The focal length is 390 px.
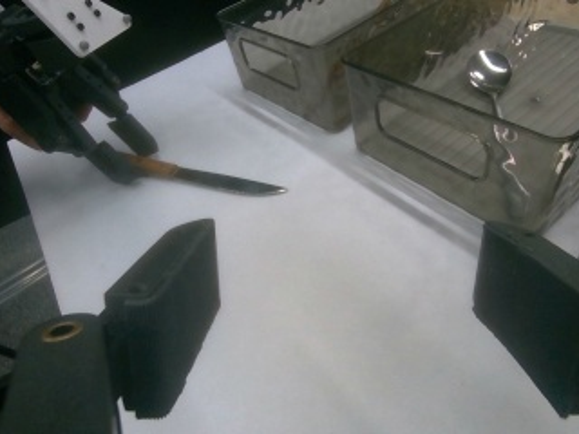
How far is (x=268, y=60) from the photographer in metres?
0.343

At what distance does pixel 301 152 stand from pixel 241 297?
0.453 feet

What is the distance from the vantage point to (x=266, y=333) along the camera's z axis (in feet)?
0.732

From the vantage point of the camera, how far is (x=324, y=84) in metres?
0.301

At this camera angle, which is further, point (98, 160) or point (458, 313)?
point (98, 160)

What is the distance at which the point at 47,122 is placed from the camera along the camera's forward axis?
287mm

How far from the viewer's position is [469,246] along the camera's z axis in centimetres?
23.0

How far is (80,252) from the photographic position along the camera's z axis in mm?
306

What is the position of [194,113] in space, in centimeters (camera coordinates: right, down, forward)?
(-9.7, -10.7, 41.0)

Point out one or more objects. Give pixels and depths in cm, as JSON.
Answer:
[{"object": "knife", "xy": [199, 174], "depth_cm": 33.2}]

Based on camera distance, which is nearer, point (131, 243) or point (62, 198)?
point (131, 243)

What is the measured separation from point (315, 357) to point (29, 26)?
26.3cm

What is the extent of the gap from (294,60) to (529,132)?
19.1 centimetres

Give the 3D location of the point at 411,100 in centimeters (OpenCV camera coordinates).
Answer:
(7.1, -6.8, 22.4)

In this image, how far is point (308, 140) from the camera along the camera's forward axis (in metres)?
0.336

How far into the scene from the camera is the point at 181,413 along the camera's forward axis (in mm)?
204

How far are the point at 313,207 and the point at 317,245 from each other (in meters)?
0.035

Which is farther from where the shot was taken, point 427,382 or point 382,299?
point 382,299
